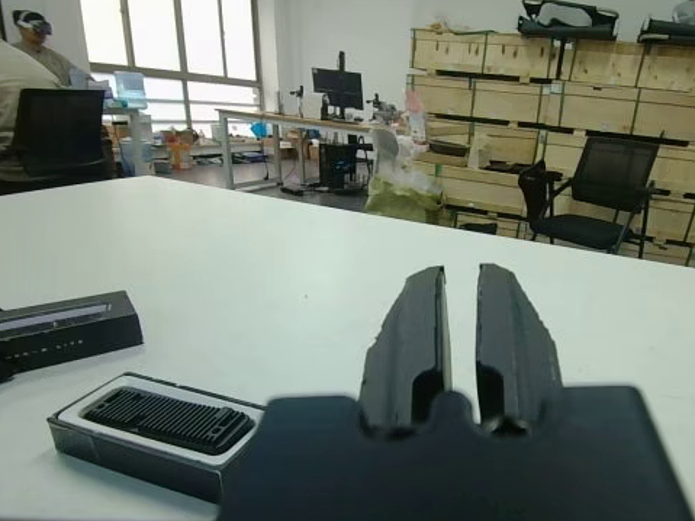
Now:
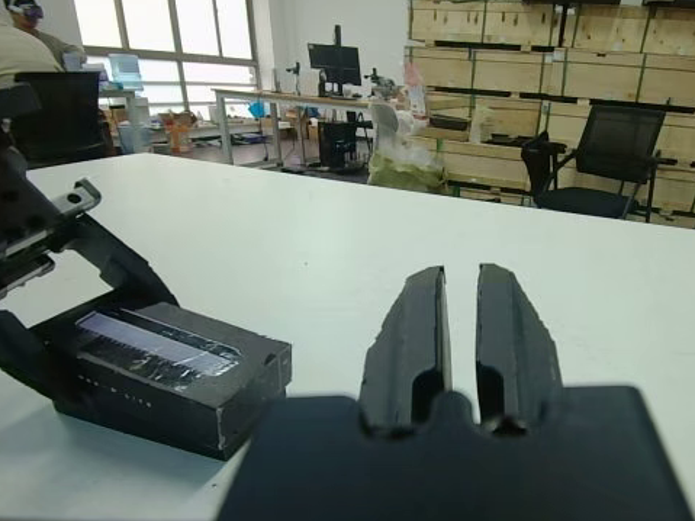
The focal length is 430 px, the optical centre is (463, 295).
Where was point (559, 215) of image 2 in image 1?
[552, 248]
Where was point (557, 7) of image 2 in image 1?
[556, 42]
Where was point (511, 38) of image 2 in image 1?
[510, 70]
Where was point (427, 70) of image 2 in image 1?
[428, 97]
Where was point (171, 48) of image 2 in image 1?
[177, 68]
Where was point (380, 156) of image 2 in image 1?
[380, 179]
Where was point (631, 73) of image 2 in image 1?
[626, 106]
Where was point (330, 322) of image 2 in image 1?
[328, 359]
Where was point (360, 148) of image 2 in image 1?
[360, 170]
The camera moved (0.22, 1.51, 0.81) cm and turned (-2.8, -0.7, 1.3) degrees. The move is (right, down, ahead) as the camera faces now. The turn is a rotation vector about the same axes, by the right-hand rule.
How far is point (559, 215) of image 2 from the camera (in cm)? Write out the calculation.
Match in image 1: (552, 248)
Lens distortion: small
Without the rotation = (552, 248) rotated by (2.8, 0.7, -1.3) degrees = (557, 224)
Shift in y = 224 − 215 = 9 px, too small to triangulate
Estimated depth ≈ 67.0 cm
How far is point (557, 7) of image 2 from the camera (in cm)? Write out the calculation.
Match in image 1: (556, 42)
Lens distortion: small
Without the rotation = (556, 42) rotated by (2.8, 0.7, -1.3) degrees = (558, 10)
Shift in y = 10 − 7 = 3 px, too small to triangulate
Estimated depth ≈ 270.7 cm
